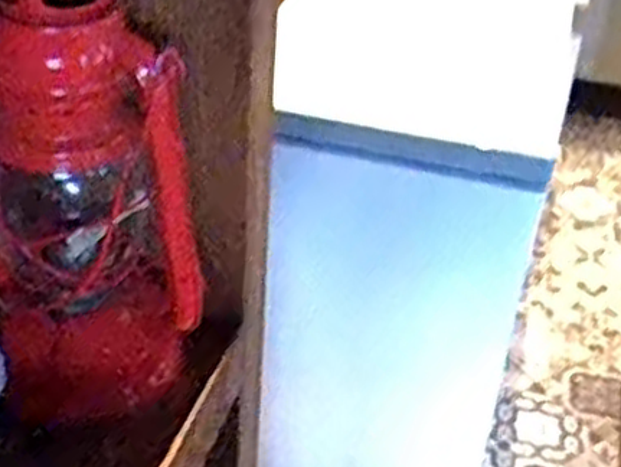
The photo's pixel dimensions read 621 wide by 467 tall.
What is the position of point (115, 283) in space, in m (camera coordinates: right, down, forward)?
(-0.101, 0.026, 0.517)

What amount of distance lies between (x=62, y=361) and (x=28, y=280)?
0.163ft

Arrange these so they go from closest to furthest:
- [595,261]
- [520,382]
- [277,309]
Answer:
[277,309] < [520,382] < [595,261]

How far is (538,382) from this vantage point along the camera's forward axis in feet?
6.78

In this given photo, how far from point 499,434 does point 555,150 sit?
1040 millimetres

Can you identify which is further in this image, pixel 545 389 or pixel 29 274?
pixel 545 389

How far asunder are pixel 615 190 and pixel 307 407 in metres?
1.37

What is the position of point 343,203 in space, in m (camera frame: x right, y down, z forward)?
(0.054, -0.048, 1.607)

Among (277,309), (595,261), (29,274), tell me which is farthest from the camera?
(595,261)

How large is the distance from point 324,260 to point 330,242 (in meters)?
0.05

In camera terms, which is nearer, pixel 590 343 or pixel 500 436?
pixel 500 436

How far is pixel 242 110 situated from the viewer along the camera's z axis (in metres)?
0.52

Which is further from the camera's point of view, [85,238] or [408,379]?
[408,379]

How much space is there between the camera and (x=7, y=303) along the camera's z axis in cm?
50.4

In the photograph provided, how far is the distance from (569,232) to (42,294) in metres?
2.14

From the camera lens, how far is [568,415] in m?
1.99

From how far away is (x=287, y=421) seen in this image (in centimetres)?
184.5

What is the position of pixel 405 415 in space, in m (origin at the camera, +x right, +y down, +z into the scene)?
(0.179, 0.344, 1.873)

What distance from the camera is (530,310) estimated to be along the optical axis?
7.605ft

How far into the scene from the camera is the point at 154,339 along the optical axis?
1.795ft

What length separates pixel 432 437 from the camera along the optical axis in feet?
6.23

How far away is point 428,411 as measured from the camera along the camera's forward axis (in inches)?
74.77

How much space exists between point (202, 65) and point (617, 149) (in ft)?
8.18
